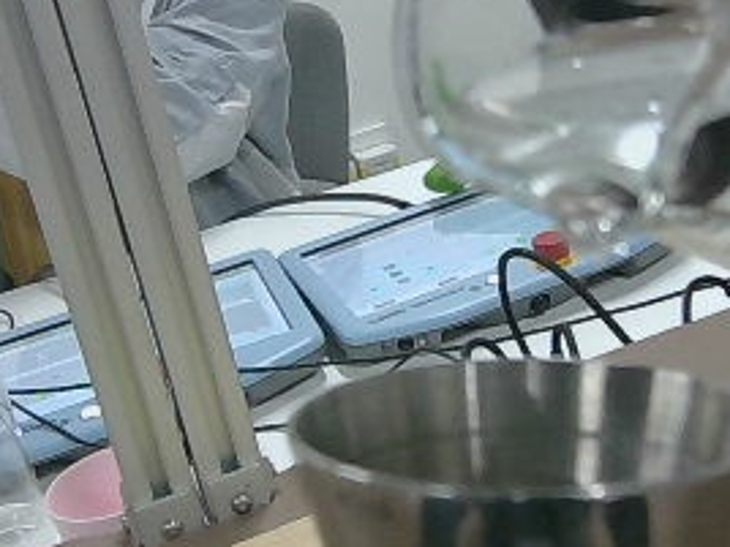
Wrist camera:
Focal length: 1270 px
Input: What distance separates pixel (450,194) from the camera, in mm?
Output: 1153 millimetres
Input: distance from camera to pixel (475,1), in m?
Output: 0.144 metres
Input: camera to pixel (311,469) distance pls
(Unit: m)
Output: 0.114 metres
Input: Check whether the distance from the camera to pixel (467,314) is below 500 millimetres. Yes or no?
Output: no
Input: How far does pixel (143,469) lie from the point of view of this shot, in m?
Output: 0.581 metres
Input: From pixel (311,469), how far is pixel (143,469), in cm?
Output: 48.1 centimetres
